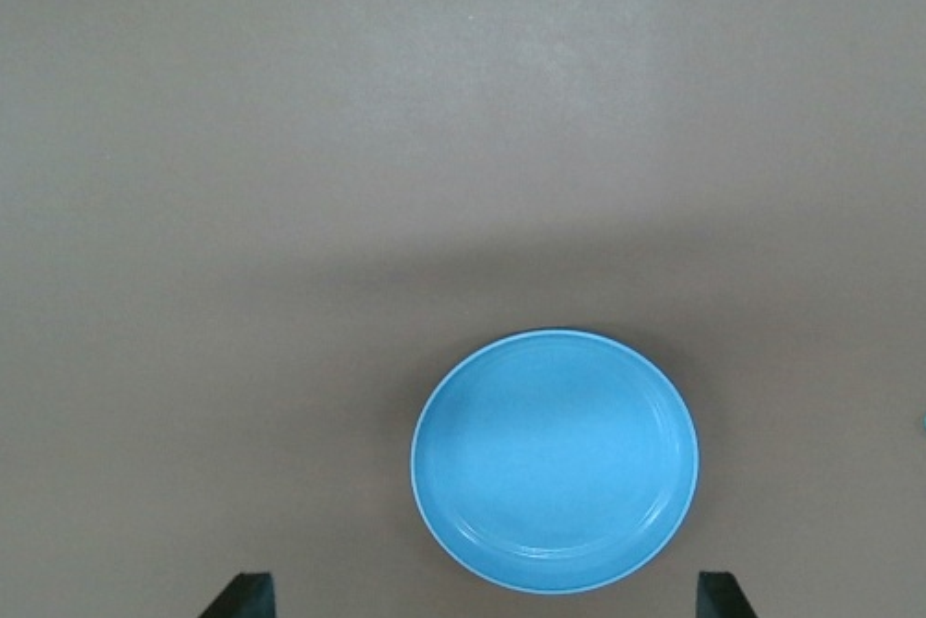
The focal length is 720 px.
Query: How much approach distance remains between the fingertips and the blue plate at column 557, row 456 (cm)? Answer in JSON.
Result: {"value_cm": 34}
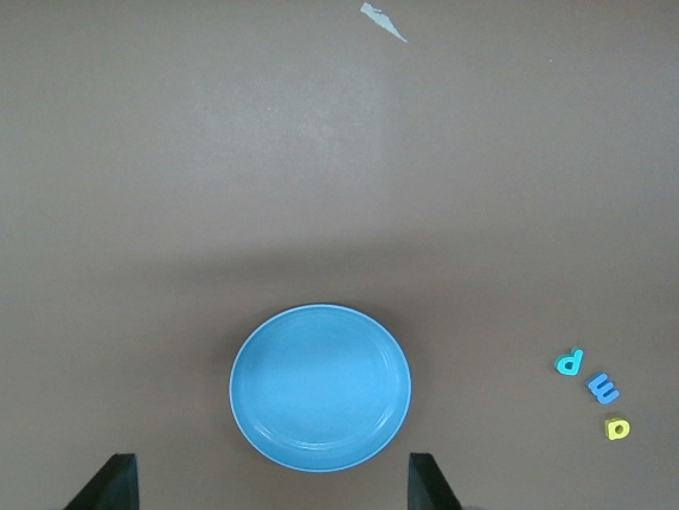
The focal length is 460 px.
Query: How much approach distance remains between the fingertips and the blue plate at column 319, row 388 (cm)? Answer in JSON.
Result: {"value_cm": 35}
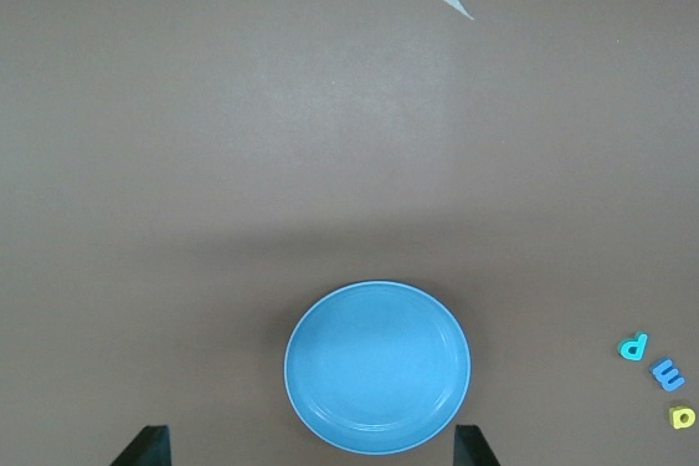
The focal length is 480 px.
Query: How much approach distance remains between the fingertips and the blue plate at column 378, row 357 (cm)? Answer in JSON.
Result: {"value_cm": 36}
